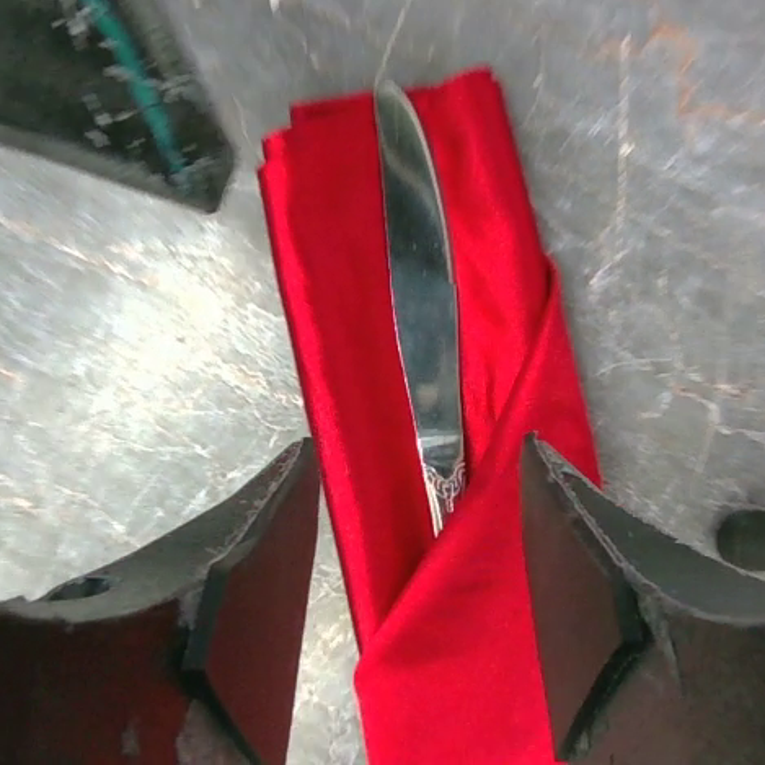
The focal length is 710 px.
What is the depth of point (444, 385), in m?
0.225
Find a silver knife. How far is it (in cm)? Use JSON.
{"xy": [418, 238], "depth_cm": 22.3}
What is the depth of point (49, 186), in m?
0.238
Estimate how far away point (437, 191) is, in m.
0.222
